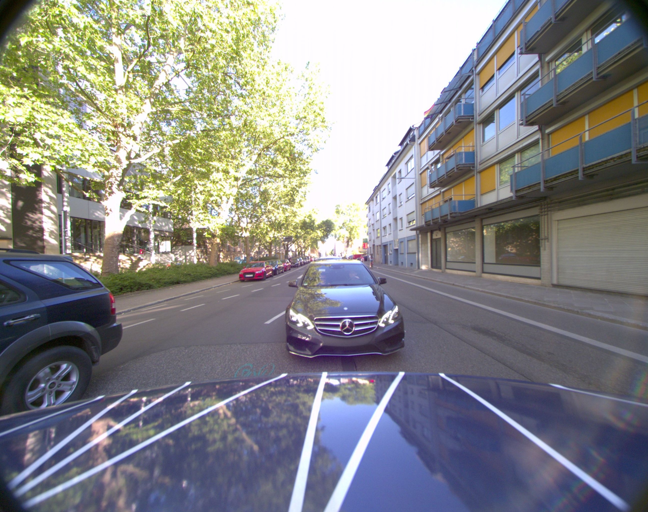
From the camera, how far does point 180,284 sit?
13491mm

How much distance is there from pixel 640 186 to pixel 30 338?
12439 millimetres

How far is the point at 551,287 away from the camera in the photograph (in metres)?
8.87

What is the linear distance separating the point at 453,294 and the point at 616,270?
452 cm

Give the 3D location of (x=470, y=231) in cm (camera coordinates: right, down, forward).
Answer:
(972, -178, 1522)

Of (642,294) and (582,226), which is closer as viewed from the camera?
(642,294)

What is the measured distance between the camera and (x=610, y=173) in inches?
232

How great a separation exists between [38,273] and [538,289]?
45.2 ft

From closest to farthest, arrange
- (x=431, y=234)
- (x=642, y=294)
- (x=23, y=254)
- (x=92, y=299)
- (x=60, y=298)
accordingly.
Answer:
1. (x=60, y=298)
2. (x=92, y=299)
3. (x=642, y=294)
4. (x=23, y=254)
5. (x=431, y=234)

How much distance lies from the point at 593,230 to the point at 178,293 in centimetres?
1690

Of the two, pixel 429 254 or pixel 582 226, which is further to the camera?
pixel 429 254

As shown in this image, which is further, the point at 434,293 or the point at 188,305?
the point at 434,293

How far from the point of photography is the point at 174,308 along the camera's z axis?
8510 millimetres

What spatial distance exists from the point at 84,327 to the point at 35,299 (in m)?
0.51

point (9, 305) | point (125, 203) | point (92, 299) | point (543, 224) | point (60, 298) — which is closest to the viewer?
point (9, 305)

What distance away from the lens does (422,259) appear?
20.9 meters

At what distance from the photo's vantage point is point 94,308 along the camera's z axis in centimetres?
277

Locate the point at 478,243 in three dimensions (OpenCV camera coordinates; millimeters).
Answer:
(8749, -857, 12960)

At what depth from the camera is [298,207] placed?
32.0m

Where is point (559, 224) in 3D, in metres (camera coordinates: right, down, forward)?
(8.83, -1.28, 8.58)

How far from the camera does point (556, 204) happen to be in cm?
867

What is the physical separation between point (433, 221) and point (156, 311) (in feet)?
52.5

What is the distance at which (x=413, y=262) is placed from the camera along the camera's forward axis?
75.4 ft
